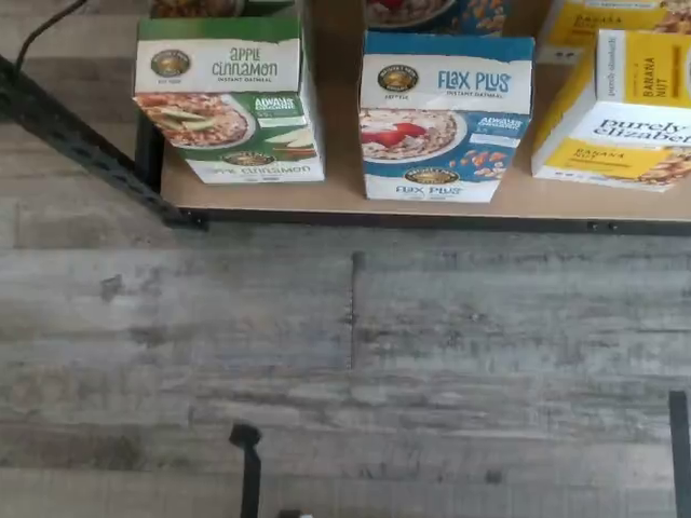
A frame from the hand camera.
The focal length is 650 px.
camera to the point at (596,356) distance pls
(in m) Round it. 0.71 meters
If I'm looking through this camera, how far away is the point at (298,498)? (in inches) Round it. 28 inches
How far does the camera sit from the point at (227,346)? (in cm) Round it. 73 centimeters
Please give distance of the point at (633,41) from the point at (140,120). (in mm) 445 millimeters
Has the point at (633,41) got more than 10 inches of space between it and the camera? yes
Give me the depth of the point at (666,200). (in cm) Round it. 65 centimeters
